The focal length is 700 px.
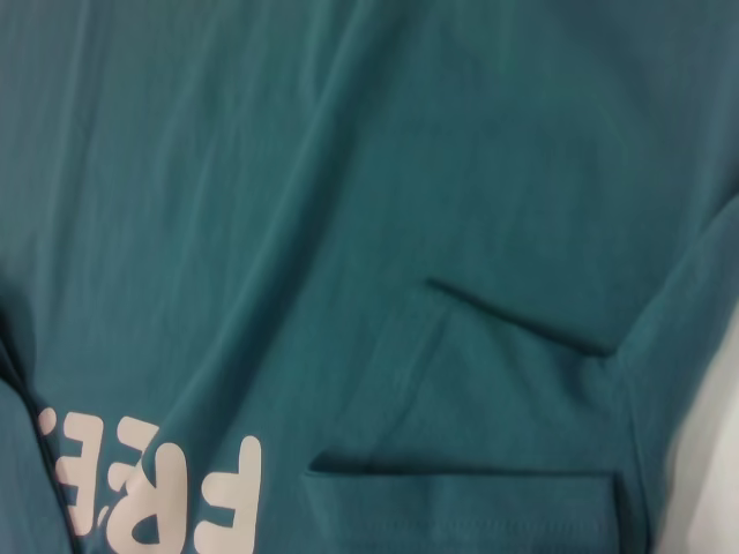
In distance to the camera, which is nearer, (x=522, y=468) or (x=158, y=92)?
(x=522, y=468)

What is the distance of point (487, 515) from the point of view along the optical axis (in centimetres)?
21.2

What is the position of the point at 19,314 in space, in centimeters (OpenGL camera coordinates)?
(-19.0, -1.8, -37.7)

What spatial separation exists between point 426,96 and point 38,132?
0.844ft

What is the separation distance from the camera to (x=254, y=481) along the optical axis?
0.263 m

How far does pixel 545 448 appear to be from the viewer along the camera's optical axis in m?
0.209

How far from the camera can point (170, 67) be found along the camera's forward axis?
1.133 ft

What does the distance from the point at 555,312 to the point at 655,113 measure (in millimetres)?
66

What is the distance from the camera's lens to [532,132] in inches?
9.06

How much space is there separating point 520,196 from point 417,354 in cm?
6.3

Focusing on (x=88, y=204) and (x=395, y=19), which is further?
(x=88, y=204)

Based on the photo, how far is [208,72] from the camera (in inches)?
12.90

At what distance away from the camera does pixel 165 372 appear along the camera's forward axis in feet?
1.003

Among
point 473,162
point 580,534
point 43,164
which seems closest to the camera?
point 580,534

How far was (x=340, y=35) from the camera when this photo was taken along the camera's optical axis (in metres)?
0.285

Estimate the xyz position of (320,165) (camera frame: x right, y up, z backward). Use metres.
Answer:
(-0.022, 0.045, -0.273)

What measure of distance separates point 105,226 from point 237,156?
0.298 feet

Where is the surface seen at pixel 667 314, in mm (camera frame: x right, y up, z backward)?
(81, -9, -196)

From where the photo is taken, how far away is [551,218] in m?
0.221

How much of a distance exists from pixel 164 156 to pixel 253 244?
8.2 cm

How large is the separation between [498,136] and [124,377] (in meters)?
0.200

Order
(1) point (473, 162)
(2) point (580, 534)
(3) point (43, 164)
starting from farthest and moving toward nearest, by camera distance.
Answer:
(3) point (43, 164) → (1) point (473, 162) → (2) point (580, 534)
